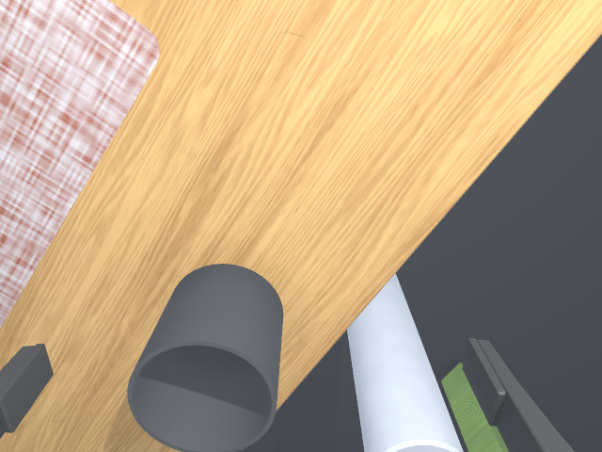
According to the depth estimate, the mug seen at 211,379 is 0.35m from the camera.
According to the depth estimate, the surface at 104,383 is 0.39m from the camera.
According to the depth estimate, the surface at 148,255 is 0.34m from the camera.
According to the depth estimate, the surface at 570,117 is 1.21m from the camera.
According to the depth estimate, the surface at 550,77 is 0.29m from the camera.
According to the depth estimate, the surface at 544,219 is 1.33m from the camera.
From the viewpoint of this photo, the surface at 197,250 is 0.34m away.
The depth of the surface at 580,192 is 1.29m.
